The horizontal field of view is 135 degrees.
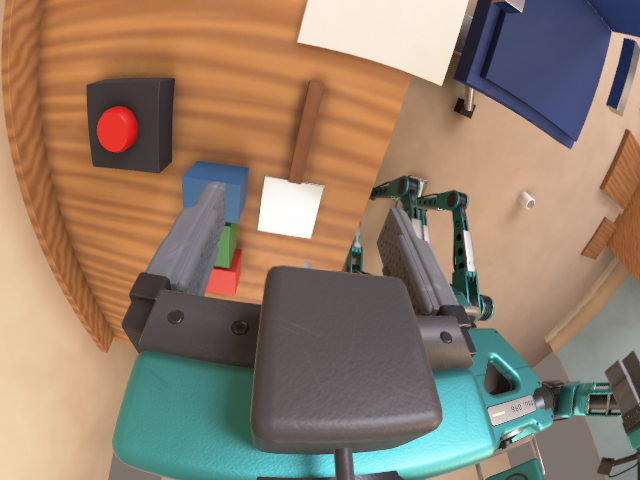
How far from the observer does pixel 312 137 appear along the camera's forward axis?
1.276 feet

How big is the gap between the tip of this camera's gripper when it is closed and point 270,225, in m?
0.331

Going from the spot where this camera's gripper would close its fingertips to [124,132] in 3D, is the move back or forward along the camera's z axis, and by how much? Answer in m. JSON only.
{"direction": "forward", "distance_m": 0.131}

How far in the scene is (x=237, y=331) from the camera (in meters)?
0.064

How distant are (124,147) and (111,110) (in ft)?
0.194

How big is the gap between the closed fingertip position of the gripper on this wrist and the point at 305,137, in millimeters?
253

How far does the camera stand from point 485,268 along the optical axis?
5.564ft

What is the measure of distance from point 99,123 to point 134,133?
0.061 meters

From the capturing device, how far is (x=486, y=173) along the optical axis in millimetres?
1250

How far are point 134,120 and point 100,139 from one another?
0.063 m

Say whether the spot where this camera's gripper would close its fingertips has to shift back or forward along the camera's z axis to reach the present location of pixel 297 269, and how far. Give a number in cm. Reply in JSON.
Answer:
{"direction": "back", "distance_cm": 10.1}

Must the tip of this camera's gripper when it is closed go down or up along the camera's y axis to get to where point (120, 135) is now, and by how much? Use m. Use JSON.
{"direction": "up", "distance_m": 0.131}

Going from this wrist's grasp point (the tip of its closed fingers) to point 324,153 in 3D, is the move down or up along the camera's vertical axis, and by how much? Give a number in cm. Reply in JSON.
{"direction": "up", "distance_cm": 11.8}

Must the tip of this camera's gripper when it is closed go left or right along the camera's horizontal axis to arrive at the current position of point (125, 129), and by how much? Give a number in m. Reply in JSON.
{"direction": "left", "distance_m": 0.259}

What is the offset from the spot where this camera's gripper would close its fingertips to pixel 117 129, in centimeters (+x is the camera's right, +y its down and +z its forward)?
(-27.4, -13.9, 12.7)

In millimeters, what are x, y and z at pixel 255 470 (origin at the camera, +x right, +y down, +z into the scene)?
(-13, 45, 39)

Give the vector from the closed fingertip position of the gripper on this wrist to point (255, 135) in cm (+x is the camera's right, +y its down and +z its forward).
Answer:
(-8.9, -14.2, 22.4)

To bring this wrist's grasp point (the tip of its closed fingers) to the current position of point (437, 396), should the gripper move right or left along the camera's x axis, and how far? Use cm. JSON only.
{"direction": "right", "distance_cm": 2.8}

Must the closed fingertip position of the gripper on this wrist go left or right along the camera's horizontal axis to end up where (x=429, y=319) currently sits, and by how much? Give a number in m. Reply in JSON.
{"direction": "right", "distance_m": 0.043}

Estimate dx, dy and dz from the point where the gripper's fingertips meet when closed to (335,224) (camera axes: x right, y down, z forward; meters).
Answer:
(0.036, -0.013, 0.330)
